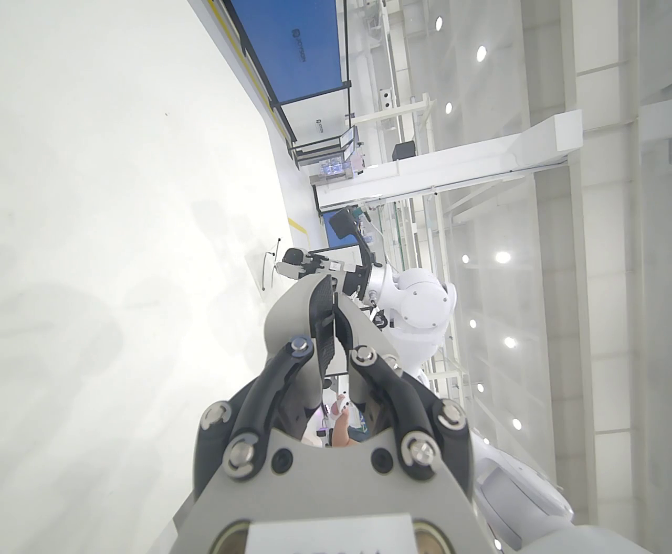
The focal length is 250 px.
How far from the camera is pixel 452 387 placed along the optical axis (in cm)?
490.2

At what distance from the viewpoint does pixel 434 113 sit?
403.7cm

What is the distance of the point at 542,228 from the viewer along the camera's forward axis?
2780 millimetres

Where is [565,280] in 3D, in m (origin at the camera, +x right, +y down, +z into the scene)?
(2.634, -0.153, 2.619)

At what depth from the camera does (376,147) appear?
435.0 centimetres

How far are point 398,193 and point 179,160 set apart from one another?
346.6cm

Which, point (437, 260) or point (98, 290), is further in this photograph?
point (437, 260)

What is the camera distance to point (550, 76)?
2.252 m

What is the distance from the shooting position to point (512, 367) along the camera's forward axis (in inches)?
140.04

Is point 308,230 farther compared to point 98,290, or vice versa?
point 308,230

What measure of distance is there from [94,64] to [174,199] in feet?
0.377

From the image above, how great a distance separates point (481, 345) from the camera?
414.9 centimetres

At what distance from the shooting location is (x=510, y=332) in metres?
3.502

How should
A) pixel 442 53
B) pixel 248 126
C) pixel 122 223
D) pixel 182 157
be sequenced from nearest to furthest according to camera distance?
pixel 122 223, pixel 182 157, pixel 248 126, pixel 442 53

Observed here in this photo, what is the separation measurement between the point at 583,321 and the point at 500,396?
6.757 feet

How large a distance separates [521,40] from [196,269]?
4100mm

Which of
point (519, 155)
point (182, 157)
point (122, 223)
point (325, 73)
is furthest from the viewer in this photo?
point (519, 155)

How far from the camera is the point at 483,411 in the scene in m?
4.337

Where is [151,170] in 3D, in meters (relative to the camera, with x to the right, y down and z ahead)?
(-0.174, -0.119, 0.227)

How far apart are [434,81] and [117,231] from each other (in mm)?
5455

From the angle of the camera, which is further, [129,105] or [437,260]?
[437,260]

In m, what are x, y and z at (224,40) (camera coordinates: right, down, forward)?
(-0.766, -1.821, 1.645)

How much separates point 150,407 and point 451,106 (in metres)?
5.016
